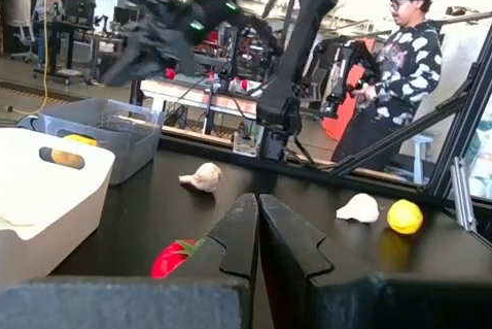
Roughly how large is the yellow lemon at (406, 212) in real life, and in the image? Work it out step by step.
Actual size ~ 5.3 cm
Opposite edges: (397, 232), (412, 202)
Apparent size = sqrt((412 - 397)**2 + (232 - 202)**2) = 34 px
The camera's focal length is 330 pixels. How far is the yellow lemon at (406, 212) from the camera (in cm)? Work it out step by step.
Distance from the camera = focal length * actual size / apparent size = 330 * 5.3 / 34 = 51.4 cm
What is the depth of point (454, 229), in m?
0.59
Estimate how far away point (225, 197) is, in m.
0.52
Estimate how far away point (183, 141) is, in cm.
70.1
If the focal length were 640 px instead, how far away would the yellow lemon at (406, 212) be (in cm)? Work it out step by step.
Distance from the camera = focal length * actual size / apparent size = 640 * 5.3 / 34 = 99.8 cm
